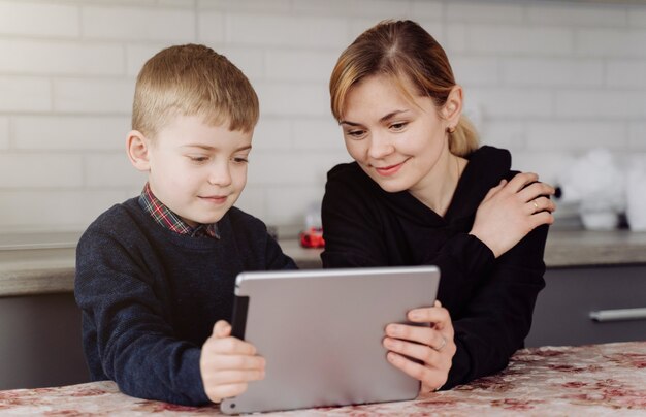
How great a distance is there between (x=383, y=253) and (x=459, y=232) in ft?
0.48

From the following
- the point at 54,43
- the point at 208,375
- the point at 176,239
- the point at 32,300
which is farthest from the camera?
the point at 54,43

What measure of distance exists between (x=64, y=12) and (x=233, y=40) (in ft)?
1.54

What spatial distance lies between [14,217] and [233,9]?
0.84 meters

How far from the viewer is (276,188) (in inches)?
99.1

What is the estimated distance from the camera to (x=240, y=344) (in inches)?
36.8

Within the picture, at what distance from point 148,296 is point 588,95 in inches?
82.0

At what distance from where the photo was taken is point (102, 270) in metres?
1.20

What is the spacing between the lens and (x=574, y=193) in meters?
2.65

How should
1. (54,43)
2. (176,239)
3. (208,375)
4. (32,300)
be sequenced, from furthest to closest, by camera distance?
(54,43) → (32,300) → (176,239) → (208,375)

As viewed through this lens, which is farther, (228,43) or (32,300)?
(228,43)

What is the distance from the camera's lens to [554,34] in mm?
2799

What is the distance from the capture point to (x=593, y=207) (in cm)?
264

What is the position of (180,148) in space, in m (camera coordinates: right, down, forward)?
(-0.22, -0.09, 1.29)

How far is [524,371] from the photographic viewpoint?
48.0 inches

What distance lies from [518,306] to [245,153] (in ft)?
1.74

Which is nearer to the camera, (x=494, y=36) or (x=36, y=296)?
(x=36, y=296)

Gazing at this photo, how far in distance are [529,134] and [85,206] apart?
1.43 m

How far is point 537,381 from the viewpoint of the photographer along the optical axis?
1.14 metres

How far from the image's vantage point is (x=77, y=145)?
2316 millimetres

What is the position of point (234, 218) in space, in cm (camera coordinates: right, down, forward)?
(-16, 2, 154)

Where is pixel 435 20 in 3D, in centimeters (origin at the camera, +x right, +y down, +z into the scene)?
(35, -59, 265)

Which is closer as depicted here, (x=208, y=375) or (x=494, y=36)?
(x=208, y=375)
